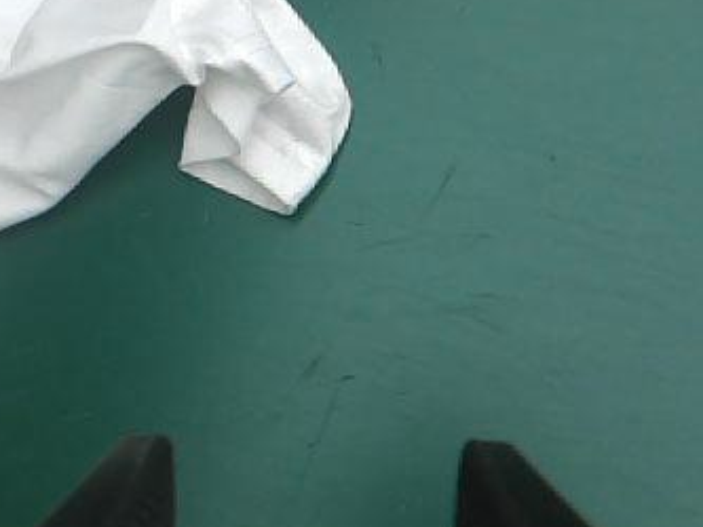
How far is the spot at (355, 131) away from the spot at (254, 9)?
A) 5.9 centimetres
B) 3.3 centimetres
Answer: A)
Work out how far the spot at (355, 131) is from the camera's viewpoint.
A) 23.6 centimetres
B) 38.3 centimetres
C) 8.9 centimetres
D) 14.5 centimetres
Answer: B)
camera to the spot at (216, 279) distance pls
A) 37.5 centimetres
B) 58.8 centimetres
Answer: A)
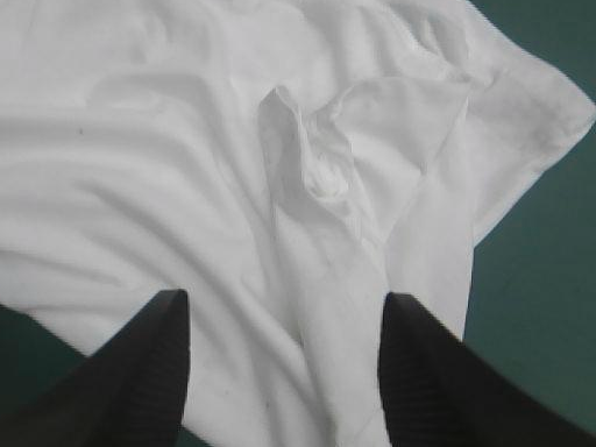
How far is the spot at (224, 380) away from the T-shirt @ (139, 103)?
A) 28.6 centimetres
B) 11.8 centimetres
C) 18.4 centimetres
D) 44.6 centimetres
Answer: C)
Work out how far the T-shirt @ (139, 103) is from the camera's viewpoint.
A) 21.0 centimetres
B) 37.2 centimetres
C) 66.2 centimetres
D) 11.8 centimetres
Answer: B)
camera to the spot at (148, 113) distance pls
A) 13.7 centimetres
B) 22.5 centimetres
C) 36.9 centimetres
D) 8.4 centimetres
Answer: C)
